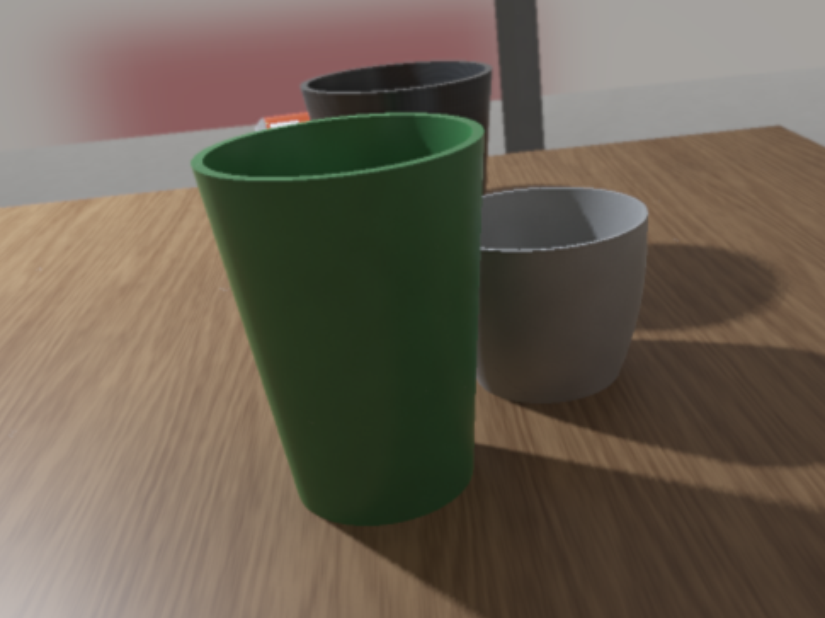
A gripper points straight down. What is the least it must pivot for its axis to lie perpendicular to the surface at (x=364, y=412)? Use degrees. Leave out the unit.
83

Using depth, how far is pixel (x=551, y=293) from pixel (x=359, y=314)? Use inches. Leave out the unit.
3.4

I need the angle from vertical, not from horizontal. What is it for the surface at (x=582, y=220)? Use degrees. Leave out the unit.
3

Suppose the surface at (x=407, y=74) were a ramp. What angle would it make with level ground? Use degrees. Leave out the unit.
82

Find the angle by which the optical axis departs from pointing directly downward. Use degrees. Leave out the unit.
69

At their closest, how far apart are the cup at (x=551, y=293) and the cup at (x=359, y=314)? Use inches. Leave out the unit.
0.6

